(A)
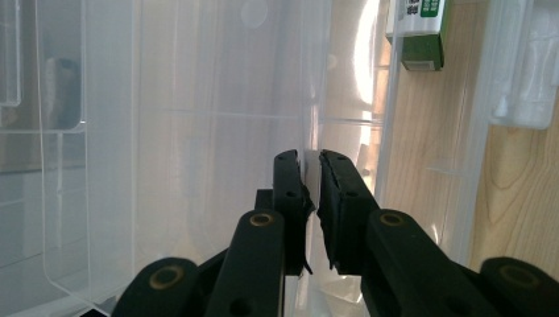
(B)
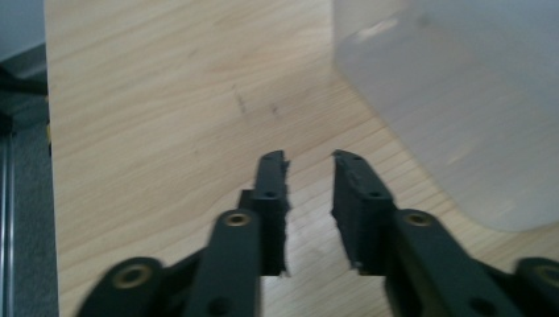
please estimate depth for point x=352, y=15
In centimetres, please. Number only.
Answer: 18
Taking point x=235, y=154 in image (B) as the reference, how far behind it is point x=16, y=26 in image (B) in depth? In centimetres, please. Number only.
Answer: 92
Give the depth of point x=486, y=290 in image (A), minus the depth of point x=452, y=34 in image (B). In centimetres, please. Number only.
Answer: -9
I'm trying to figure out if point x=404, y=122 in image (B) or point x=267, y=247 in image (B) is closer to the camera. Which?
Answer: point x=267, y=247 in image (B)
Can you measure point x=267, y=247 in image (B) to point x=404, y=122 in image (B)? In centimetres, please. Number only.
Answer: 15
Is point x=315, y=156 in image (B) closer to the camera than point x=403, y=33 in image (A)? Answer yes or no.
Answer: No
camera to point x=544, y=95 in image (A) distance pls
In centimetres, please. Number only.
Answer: 16
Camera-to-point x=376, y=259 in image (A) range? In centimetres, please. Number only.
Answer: 7
